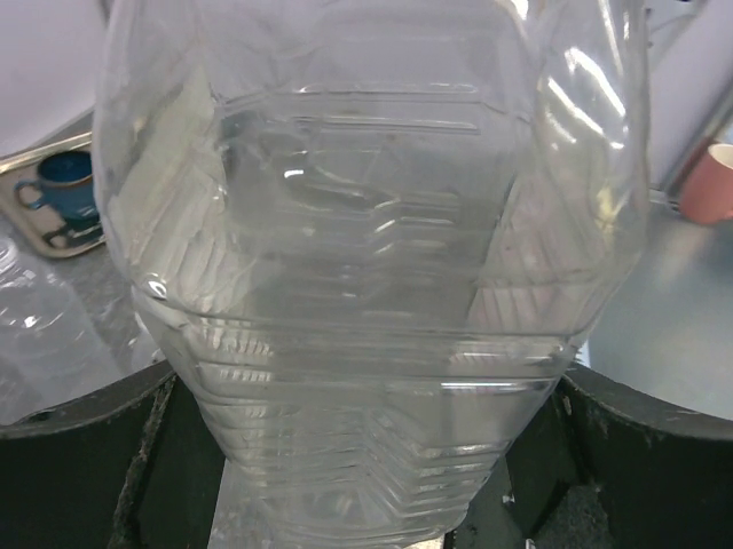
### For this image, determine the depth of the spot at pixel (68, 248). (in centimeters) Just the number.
54.1

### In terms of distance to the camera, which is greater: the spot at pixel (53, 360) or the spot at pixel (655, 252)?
spot at pixel (655, 252)

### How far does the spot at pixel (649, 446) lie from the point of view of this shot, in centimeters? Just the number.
6.5

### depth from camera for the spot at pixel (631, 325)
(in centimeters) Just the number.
55.3

